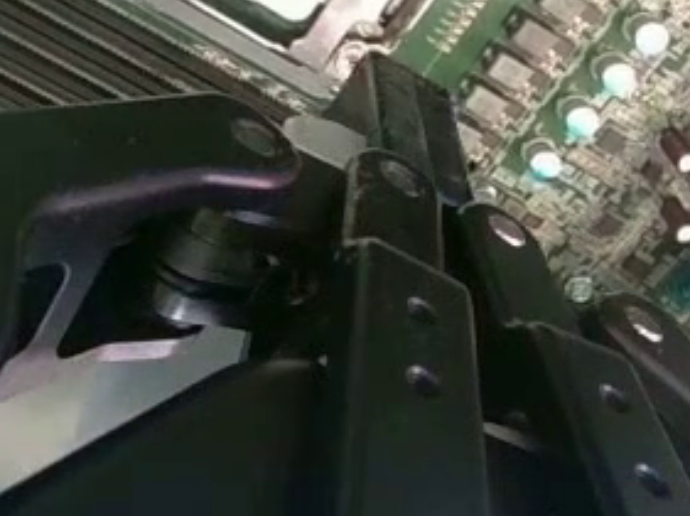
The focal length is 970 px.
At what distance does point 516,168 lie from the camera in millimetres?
262

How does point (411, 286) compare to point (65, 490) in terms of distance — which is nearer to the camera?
point (65, 490)

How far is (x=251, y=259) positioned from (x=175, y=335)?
0.039ft

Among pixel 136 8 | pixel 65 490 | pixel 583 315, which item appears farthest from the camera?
pixel 136 8

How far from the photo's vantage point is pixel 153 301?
0.108 meters

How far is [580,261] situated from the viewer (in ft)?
0.920

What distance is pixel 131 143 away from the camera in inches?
3.88

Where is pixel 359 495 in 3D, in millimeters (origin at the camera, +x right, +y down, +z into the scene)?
(1, 16, 69)

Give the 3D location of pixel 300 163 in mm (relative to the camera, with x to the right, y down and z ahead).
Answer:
(-6, -12, 121)

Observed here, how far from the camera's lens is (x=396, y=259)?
100 millimetres

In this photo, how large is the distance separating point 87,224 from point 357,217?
32 millimetres

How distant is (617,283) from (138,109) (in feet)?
0.683

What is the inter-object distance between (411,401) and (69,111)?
46 millimetres

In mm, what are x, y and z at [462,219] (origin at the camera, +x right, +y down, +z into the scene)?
(15, -5, 126)

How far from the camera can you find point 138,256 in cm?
10.7

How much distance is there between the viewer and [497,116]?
252 mm

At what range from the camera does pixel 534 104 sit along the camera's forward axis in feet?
0.824

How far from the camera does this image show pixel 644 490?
8.4 cm

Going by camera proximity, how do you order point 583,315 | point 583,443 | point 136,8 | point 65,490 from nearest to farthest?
1. point 65,490
2. point 583,443
3. point 583,315
4. point 136,8

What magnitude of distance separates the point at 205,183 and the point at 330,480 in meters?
0.040

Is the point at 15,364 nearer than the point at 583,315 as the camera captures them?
Yes

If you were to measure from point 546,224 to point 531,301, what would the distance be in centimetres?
16.4

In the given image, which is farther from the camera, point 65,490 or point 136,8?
point 136,8
